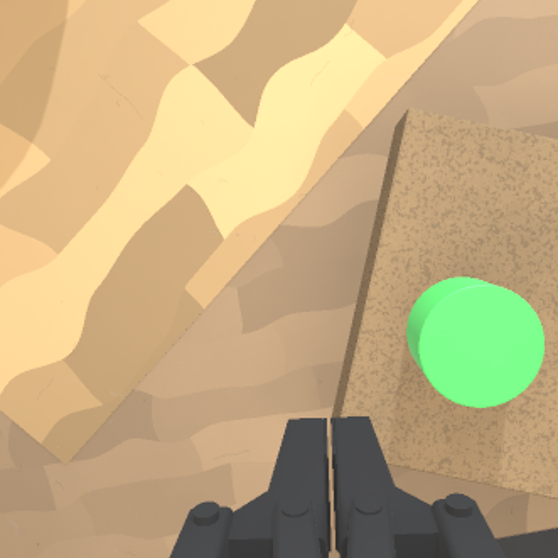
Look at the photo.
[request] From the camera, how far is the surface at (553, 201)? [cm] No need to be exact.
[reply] 16 centimetres
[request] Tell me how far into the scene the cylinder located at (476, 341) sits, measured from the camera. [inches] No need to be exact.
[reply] 6 inches
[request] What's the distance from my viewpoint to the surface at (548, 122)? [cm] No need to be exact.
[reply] 19 centimetres
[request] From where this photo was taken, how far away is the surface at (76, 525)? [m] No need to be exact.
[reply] 0.23 metres
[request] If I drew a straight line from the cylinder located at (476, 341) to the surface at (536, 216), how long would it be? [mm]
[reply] 51 millimetres
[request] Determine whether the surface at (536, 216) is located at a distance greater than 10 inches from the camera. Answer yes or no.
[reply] no
